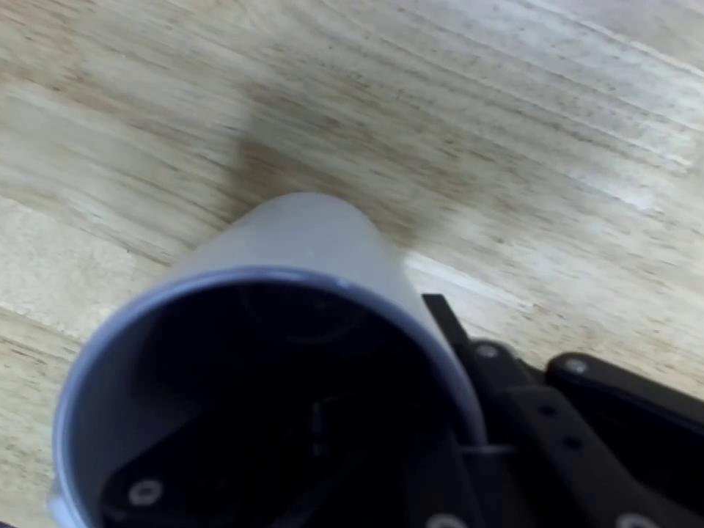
depth check: the point at column 9, row 337 beyond the point at column 541, row 440? Answer yes or no. Yes
Tell me how far into the scene the point at column 80, row 43 sits, measured from the camera. Answer in a sentence. From the lens, the point at column 80, row 43 is about 20.4 cm away.
Along the viewing direction, how far away is the point at column 611, row 344? Answer in a sentence. In camera coordinates, the point at column 611, row 344 has a depth of 23.2 cm.
I want to know how far the point at column 63, row 270 is from the camera. Answer in a sentence. The distance between the lens and the point at column 63, row 270 is 23.1 cm.
If you measured from the camera, would the point at column 300, row 273 or the point at column 694, row 357 be closer? Answer in a sentence. Of the point at column 300, row 273 and the point at column 694, row 357, the lower depth value goes to the point at column 300, row 273.
How far from the point at column 611, row 344 is the point at column 694, row 357? Answer in a sentence. The point at column 694, row 357 and the point at column 611, row 344 sit about 3.4 cm from each other.
